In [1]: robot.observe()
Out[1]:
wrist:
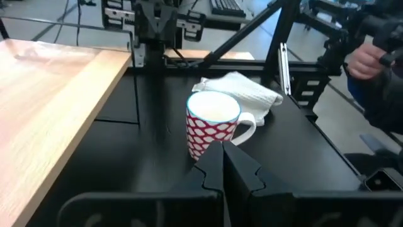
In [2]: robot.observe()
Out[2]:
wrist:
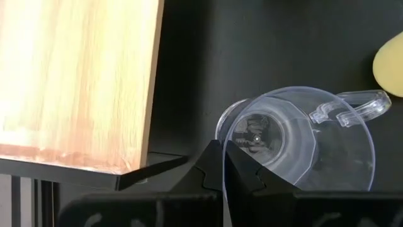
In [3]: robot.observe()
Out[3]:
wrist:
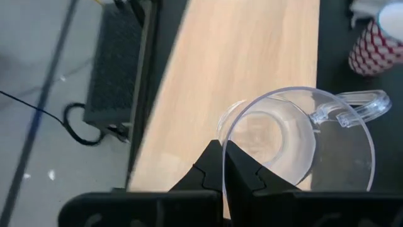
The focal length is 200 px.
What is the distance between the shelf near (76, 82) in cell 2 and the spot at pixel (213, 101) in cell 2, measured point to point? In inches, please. 7.4 in
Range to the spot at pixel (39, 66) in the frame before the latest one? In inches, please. 8.0 in
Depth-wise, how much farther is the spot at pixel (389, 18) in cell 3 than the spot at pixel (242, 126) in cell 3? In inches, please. 5.8 in
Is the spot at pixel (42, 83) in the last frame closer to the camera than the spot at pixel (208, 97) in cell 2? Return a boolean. false
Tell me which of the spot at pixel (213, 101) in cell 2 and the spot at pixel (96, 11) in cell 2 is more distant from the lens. the spot at pixel (213, 101) in cell 2
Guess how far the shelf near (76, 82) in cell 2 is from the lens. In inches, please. 7.6 in
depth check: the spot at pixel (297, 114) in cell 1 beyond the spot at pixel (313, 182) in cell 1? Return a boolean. true
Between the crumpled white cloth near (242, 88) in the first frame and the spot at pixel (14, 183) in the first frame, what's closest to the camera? the spot at pixel (14, 183) in the first frame
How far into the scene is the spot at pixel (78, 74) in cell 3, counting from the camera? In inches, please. 59.0 in
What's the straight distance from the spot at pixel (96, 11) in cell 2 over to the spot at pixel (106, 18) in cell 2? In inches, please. 0.6 in
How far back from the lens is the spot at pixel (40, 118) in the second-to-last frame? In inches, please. 7.7 in
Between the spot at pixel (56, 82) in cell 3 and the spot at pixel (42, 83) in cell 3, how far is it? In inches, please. 4.7 in
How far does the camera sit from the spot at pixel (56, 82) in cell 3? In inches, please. 59.0 in
